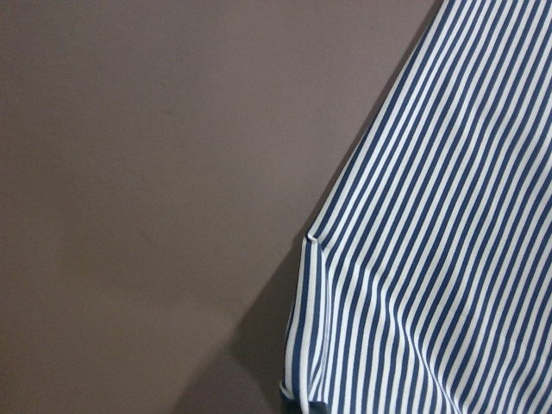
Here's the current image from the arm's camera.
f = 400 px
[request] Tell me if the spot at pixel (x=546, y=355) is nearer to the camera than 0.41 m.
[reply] Yes.
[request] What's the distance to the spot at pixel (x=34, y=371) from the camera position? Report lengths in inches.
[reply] Approximately 8 in.
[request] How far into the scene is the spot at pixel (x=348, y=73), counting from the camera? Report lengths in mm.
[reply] Approximately 224 mm.
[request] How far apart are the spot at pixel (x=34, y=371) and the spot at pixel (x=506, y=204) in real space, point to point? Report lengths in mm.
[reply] Approximately 265 mm.
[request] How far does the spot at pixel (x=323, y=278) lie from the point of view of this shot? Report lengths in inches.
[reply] Approximately 8 in.
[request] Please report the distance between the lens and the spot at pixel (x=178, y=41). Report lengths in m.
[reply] Approximately 0.22 m.
